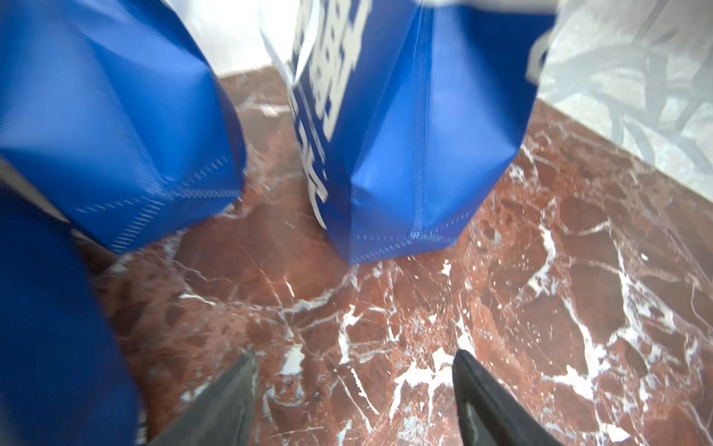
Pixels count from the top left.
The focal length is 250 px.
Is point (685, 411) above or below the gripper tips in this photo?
below
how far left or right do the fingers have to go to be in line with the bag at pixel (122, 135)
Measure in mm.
left by 146
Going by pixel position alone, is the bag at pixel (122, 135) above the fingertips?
yes
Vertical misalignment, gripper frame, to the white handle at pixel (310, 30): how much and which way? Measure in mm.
up by 122
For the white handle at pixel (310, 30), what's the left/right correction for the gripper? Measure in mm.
left by 31
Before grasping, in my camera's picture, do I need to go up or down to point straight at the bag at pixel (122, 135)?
up
